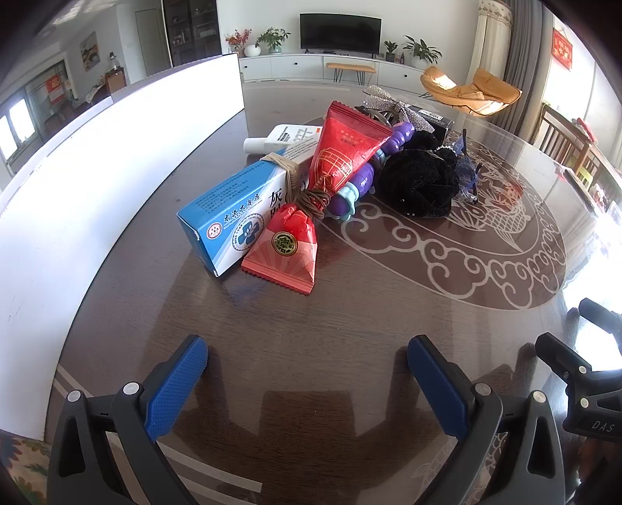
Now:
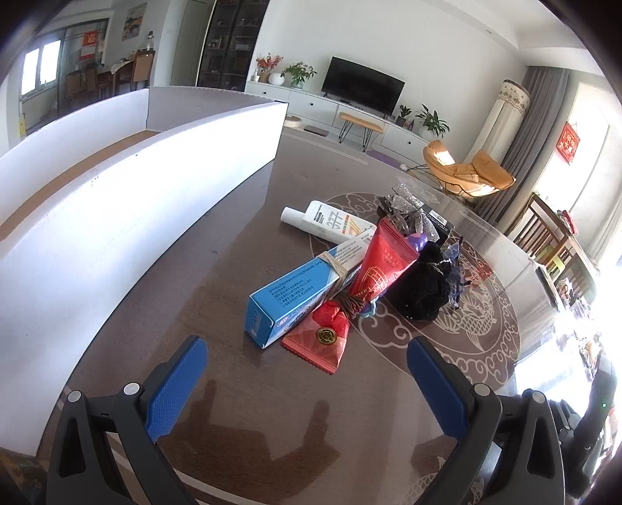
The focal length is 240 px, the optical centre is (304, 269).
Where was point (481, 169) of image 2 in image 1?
[485, 87]
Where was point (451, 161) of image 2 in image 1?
[452, 84]
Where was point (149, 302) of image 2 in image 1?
[119, 265]
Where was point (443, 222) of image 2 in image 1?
[438, 118]
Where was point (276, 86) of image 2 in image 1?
[255, 57]
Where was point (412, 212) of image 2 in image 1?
[392, 108]
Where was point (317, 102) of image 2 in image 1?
[300, 60]
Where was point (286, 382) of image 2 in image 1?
[248, 312]
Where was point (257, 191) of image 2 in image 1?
[224, 138]
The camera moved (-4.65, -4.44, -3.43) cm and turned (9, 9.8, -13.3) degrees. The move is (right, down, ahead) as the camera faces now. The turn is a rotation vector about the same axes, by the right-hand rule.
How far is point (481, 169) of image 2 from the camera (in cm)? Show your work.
Same point in image 1: (485, 87)
Lens distortion: too large to triangulate
Depth by eye ≈ 171.2 cm
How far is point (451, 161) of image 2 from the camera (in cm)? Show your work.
Same point in image 1: (452, 84)
Lens distortion: too large to triangulate
Depth by eye ≈ 178.1 cm
